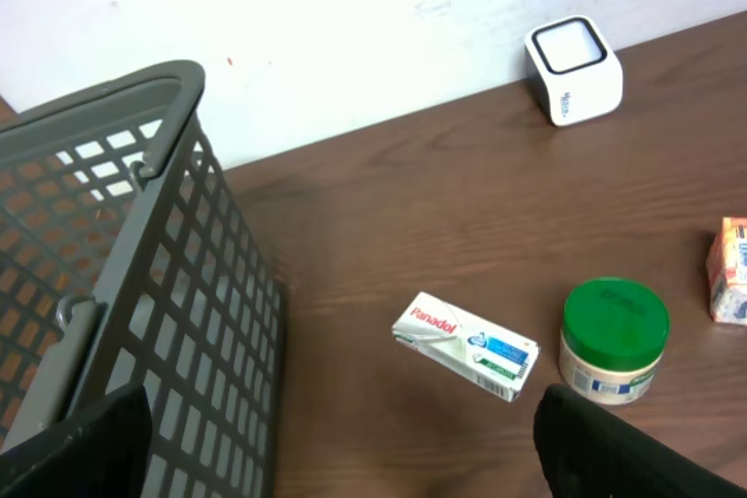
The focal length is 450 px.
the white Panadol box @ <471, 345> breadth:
0.05 m
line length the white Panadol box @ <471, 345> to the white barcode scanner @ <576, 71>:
0.38 m
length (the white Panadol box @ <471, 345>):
0.12 m
